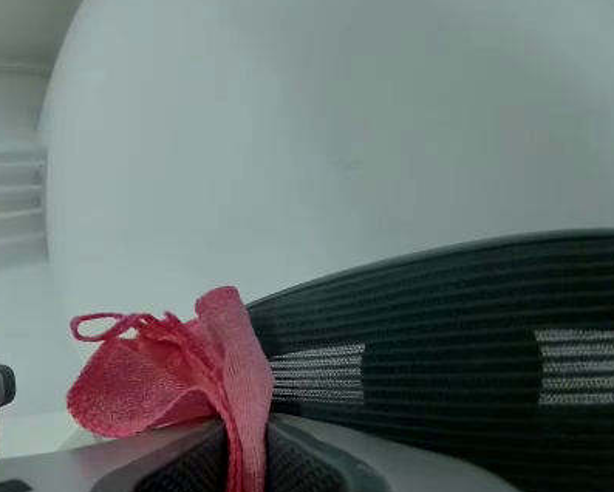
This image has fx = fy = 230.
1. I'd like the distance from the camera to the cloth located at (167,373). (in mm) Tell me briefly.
That's 71 millimeters.
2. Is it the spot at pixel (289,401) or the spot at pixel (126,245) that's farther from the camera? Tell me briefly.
The more distant is the spot at pixel (126,245).
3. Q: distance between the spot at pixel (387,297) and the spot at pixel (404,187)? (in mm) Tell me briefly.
It comes to 125 millimeters.
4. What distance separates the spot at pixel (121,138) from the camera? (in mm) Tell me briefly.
Somewhere near 377 millimeters.
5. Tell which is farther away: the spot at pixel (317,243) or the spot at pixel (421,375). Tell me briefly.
Looks like the spot at pixel (317,243).
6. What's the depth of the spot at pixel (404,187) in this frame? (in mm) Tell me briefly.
I'd estimate 189 millimeters.
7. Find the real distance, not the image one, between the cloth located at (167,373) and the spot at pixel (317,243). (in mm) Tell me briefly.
Around 171 millimeters, point to point.
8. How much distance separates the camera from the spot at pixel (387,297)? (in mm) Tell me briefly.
Around 93 millimeters.
